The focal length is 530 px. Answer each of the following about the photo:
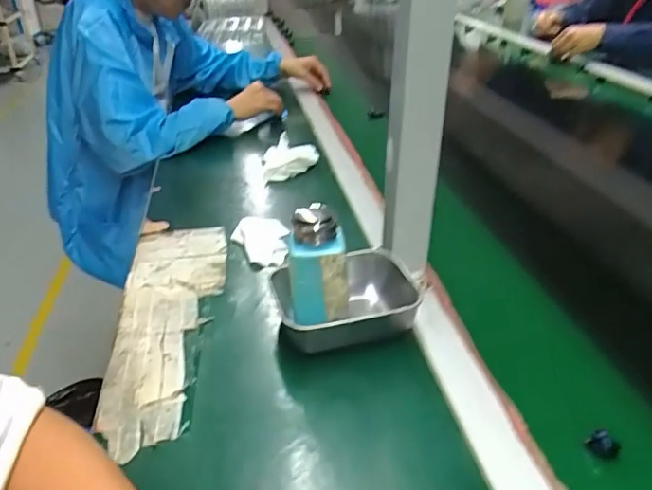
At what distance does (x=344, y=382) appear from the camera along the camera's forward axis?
482 millimetres

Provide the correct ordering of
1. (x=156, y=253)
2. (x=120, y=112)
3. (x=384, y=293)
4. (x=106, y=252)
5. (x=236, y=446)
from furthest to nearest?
(x=106, y=252) > (x=120, y=112) > (x=156, y=253) > (x=384, y=293) > (x=236, y=446)

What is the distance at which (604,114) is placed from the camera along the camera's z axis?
1.716 metres

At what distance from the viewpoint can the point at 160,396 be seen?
1.515ft

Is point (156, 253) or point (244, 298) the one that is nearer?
point (244, 298)

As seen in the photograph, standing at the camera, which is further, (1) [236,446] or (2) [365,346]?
(2) [365,346]

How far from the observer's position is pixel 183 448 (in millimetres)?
417

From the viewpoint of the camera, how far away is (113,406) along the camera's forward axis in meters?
0.453

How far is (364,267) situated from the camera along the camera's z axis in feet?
1.893

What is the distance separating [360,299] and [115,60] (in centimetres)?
66.7

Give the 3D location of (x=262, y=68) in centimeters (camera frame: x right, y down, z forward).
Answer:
(-15.6, -43.2, 128.6)

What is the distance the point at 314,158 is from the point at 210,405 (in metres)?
0.521

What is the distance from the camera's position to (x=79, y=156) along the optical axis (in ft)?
3.398

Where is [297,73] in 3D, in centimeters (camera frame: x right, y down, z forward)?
(-7.2, -41.4, 127.9)

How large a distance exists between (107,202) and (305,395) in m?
0.753

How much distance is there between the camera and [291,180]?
86.6 centimetres

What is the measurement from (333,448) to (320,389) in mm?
64

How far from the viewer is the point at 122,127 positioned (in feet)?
3.062

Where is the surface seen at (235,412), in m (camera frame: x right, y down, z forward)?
(-0.078, 0.143, 0.449)

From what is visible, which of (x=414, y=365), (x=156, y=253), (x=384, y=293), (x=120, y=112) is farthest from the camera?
(x=120, y=112)

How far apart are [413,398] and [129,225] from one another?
0.778 meters

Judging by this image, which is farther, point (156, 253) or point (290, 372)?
point (156, 253)

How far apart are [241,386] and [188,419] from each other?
0.182ft
